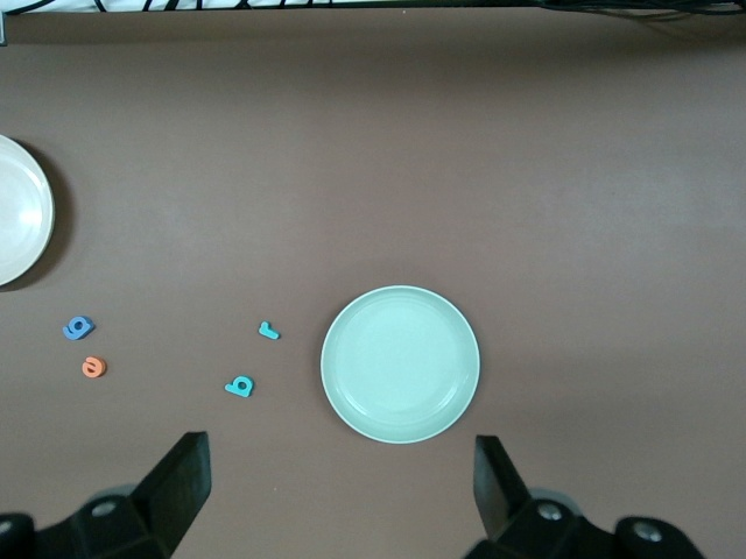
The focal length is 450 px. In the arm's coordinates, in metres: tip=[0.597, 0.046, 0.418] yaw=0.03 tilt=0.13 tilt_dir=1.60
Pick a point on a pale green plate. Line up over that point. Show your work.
Pale green plate: at (400, 354)
Going straight down, the gripper lands at: (365, 330)
Error right in the picture: about 0.045 m
Error up in the picture: about -0.032 m
Picture right, in the arm's axes = (cos(yaw), sin(yaw)) = (cos(0.03), sin(0.03)) = (1.000, 0.030)
Picture up, in the arm's axes = (-sin(yaw), cos(yaw)) = (-0.030, 1.000)
Move = error right * picture right + error up * picture up = 0.045 * (1.000, 0.030) + (-0.032) * (-0.030, 1.000) = (0.046, -0.031) m
Goal = tip + move = (0.597, 0.046) + (0.046, -0.031) = (0.643, 0.015) m
Length of the move = sqrt(0.046^2 + (-0.031)^2) = 0.055 m
Already lined up (within 0.02 m)? 0.055 >= 0.02, so no
